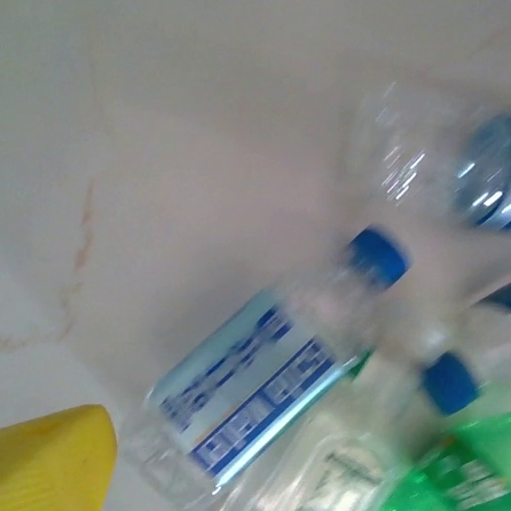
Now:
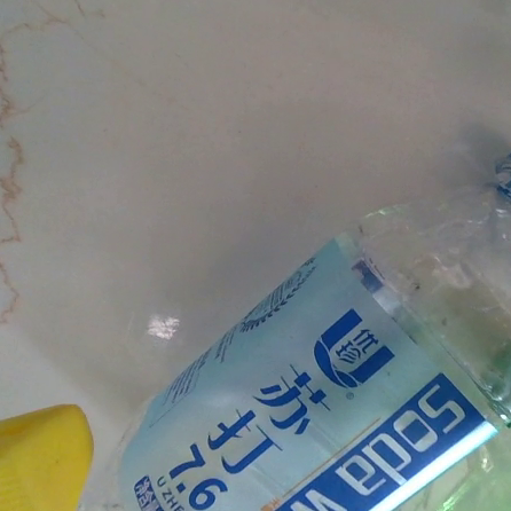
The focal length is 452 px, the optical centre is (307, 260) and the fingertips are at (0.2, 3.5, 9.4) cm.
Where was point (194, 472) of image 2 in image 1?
[194, 391]
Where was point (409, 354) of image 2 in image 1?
[300, 325]
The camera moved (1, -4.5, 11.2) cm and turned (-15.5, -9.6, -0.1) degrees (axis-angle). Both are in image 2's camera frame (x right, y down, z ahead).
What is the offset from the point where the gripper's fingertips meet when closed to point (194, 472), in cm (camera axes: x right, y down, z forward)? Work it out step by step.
Same point in image 1: (194, 391)
Lens distortion: small
Corrected for the turn = (194, 391) rotated by (15.5, 9.6, 0.1) degrees = (275, 263)
Shift in y = 263 - 472 = -209 px
Pixels from centre = 263 - 260 = 3 px
Depth = (focal length * move down - pixels from centre * move ahead) / shift = (452 * (-4.5) - 3 * 11.2) / (-209) = (-2034 - 33.6) / (-209) = -2067.6 / (-209) = 9.9 cm
Right of the camera = (x - centre x) * depth / focal length = (194 - 307) * 9.9 / 452 = -2.5 cm
Down from the camera = (y - centre y) * depth / focal length = (472 - 260) * 9.9 / 452 = 4.6 cm
From the fingertips = (right, down, depth) - fingertips = (-2.5, 4.6, 9.9) - (0.2, 3.5, 9.4) = (-2.7, 1.1, 0.5) cm
If I closed now, would that point be between the fingertips? maybe
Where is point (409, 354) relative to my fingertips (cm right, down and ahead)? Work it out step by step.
Same point in image 1: (300, 325)
Lens distortion: small
Corrected for the turn = (300, 325) rotated by (15.5, 9.6, 0.1) degrees = (377, 202)
Shift in y = 202 - 354 = -152 px
Pixels from centre = 202 - 260 = -58 px
Depth = (focal length * move down - pixels from centre * move ahead) / shift = (452 * (-4.5) - (-58) * 11.2) / (-152) = (-2034 - (-649.6)) / (-152) = -1384.4 / (-152) = 9.1 cm
Right of the camera = (x - centre x) * depth / focal length = (409 - 307) * 9.1 / 452 = 2.1 cm
Down from the camera = (y - centre y) * depth / focal length = (354 - 260) * 9.1 / 452 = 1.9 cm
From the fingertips = (right, down, depth) - fingertips = (2.1, 1.9, 9.1) - (0.2, 3.5, 9.4) = (1.9, -1.6, -0.3) cm
If I closed now, would that point be between the fingertips? maybe
